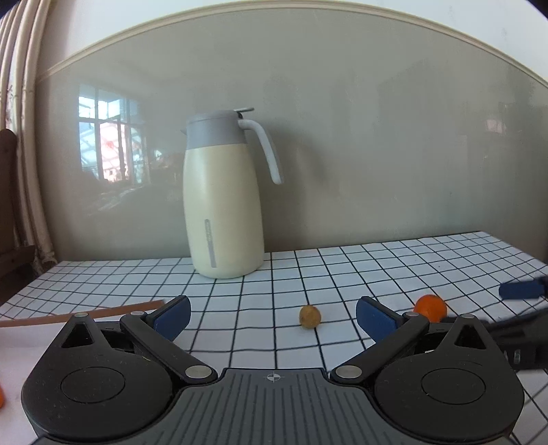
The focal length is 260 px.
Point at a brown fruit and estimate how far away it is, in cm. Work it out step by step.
Pixel: (310, 317)
Opposite edges: (298, 317), (321, 317)
Size in the image = 321 - 298 = 23 px
Physical size ≈ 2.7 cm
Distance = focal length * physical size / size in the image = 260 * 2.7 / 23 = 30.5 cm
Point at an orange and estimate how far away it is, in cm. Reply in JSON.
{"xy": [430, 307], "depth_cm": 25.2}
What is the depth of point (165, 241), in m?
0.562
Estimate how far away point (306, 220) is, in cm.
55.3
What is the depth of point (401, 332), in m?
0.079
